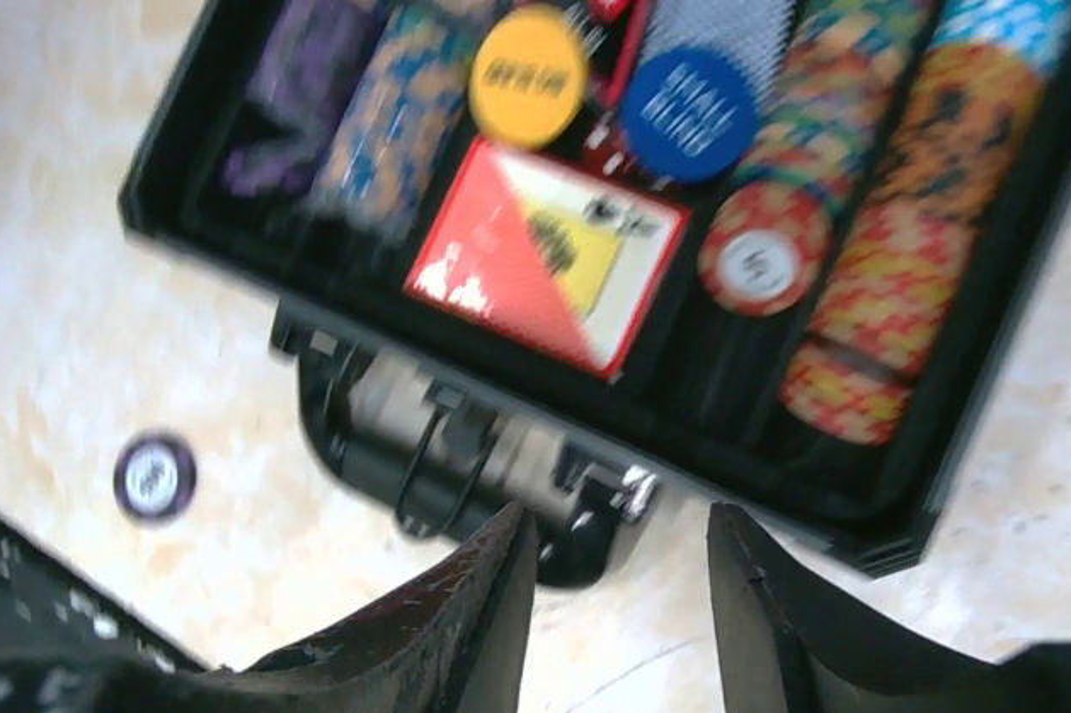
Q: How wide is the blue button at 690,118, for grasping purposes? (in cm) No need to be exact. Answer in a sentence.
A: In reality, the blue button at 690,118 is 5 cm wide.
